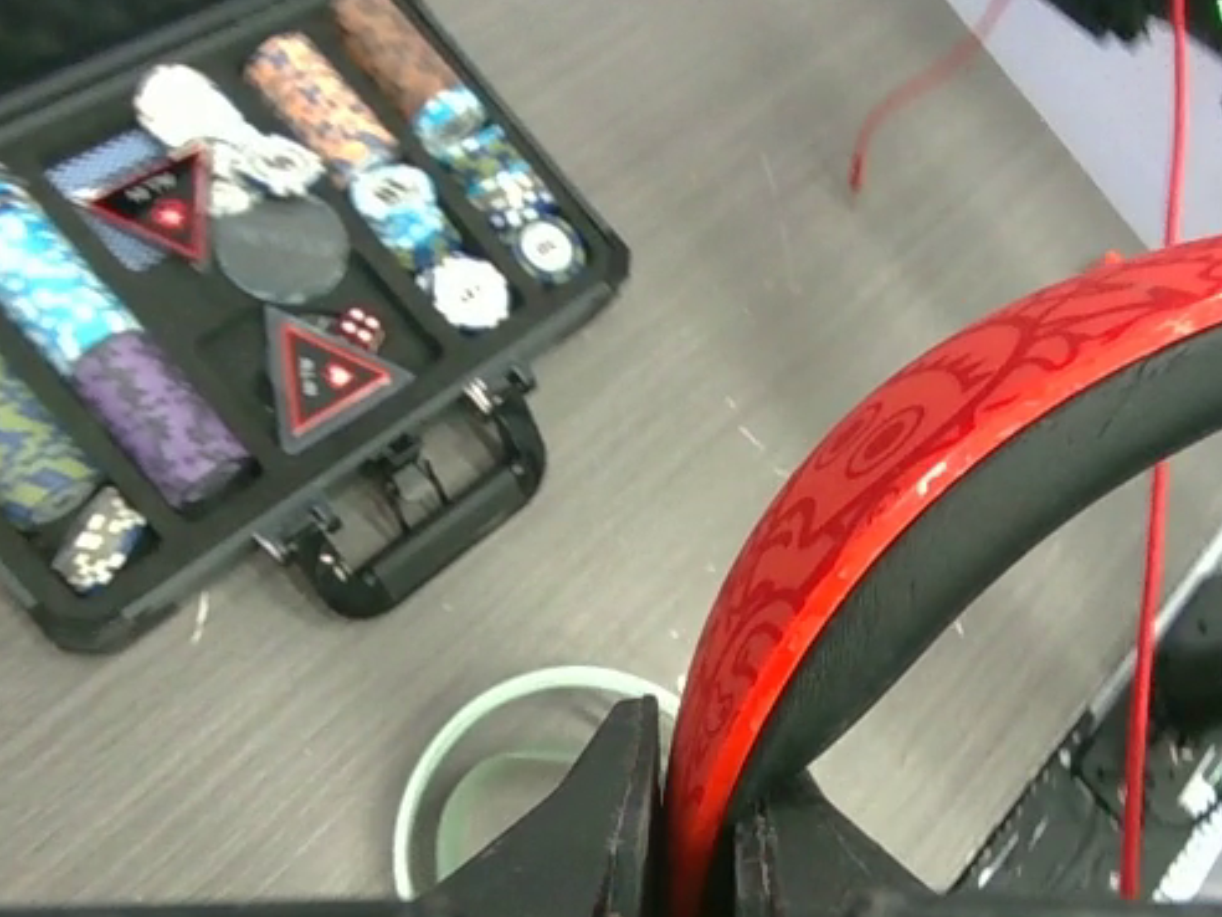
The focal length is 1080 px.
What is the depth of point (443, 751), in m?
0.514
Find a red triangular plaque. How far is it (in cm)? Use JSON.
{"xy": [155, 202], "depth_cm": 48.2}
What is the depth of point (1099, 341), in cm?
9.2
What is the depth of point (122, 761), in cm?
47.5
